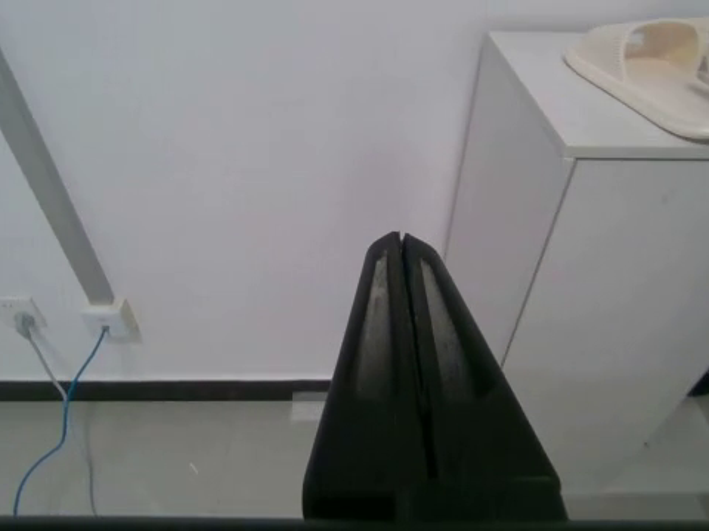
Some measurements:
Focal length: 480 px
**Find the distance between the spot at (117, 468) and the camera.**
97 centimeters.

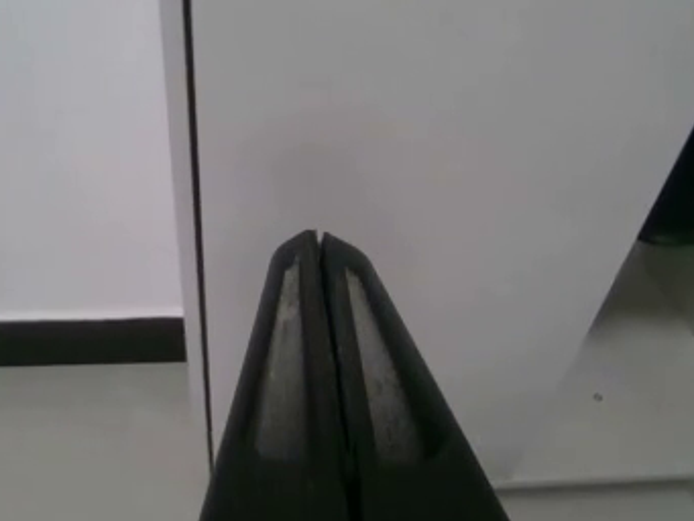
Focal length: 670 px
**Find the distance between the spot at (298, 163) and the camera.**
31 centimeters.

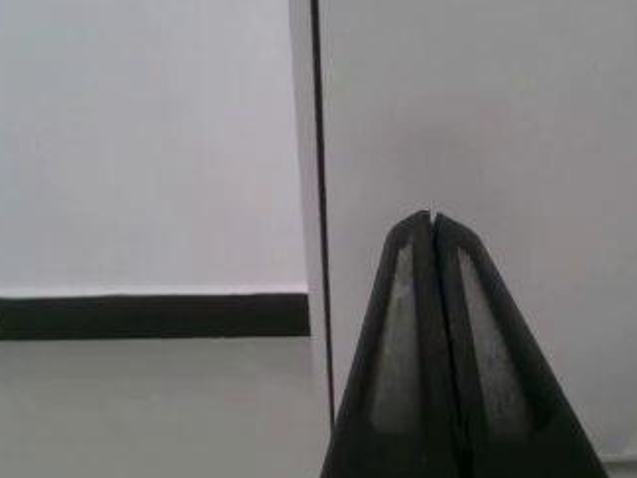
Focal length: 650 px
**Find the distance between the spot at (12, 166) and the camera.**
68 centimeters.

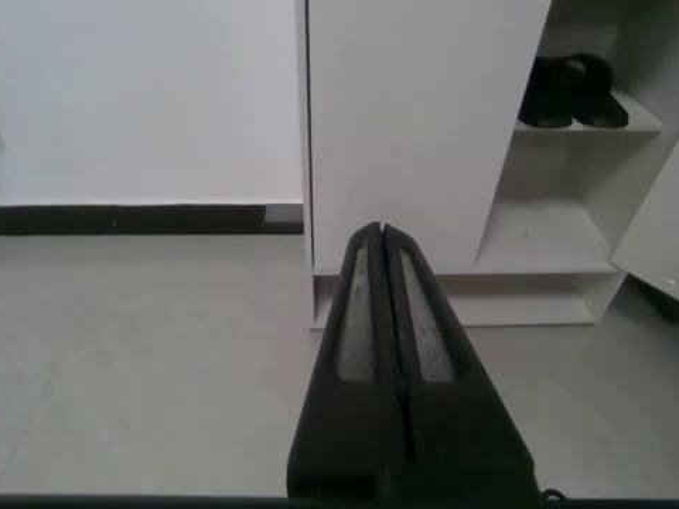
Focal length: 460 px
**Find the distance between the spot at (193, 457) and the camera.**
67 centimeters.

